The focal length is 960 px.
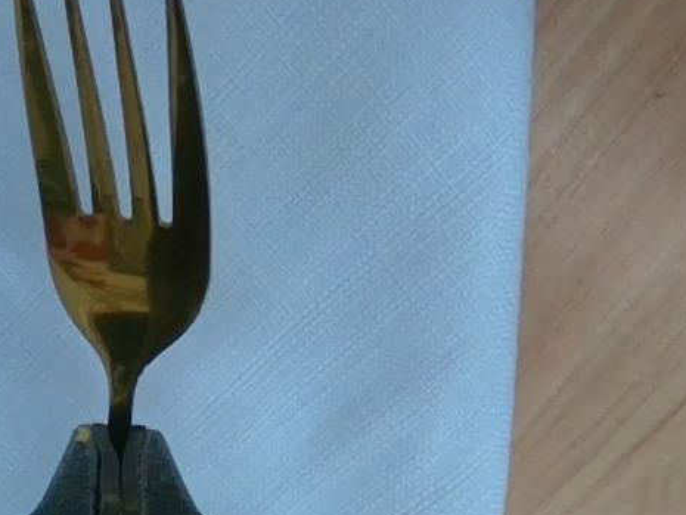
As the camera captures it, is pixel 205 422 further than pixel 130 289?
Yes

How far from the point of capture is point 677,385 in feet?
0.599

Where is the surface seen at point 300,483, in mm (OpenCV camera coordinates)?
(-8, 42, 178)

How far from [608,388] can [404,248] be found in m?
0.045

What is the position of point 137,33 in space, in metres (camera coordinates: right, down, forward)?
(-0.034, -0.037, 0.156)

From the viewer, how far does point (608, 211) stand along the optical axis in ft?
0.572

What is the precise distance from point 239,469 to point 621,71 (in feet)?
0.304

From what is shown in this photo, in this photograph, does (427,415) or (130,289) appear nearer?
(130,289)

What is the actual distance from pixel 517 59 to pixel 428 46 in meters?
0.014

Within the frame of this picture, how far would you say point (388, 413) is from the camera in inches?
6.97

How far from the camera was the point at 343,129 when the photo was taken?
0.165 meters

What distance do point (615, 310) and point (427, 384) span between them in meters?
0.034

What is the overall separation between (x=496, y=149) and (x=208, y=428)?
69 mm

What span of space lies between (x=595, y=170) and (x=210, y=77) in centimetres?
6.5

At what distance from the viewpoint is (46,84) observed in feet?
0.450

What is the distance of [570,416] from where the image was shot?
0.182 m

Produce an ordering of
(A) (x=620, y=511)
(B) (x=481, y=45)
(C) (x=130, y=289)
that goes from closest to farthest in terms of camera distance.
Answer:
1. (C) (x=130, y=289)
2. (B) (x=481, y=45)
3. (A) (x=620, y=511)

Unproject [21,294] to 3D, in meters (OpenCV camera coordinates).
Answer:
(-0.057, 0.006, 0.163)

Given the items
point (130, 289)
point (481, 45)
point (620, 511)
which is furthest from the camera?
point (620, 511)

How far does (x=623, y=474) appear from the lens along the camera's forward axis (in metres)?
0.185

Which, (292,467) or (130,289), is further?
(292,467)

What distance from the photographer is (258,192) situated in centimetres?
16.6

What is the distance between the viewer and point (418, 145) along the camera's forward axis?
0.168 m
